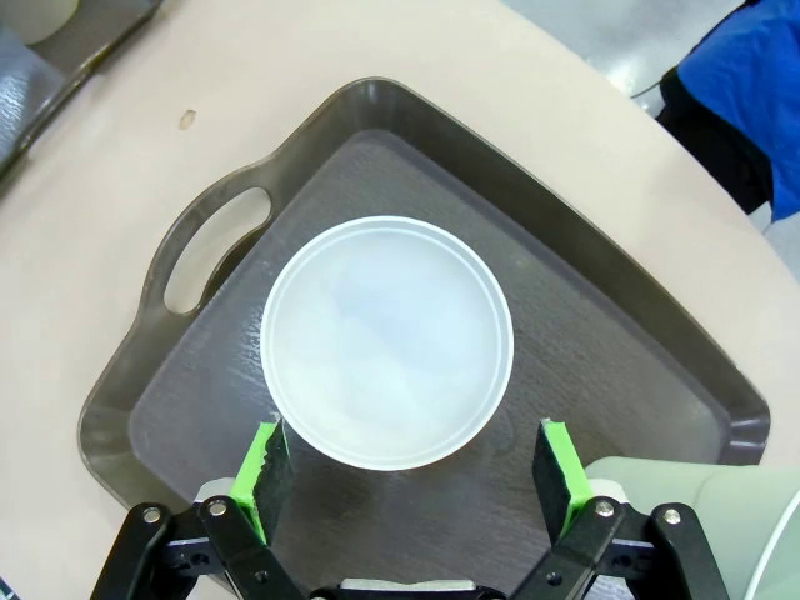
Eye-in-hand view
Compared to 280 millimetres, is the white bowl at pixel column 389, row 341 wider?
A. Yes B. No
B
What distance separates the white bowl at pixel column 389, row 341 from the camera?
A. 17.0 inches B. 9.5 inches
B
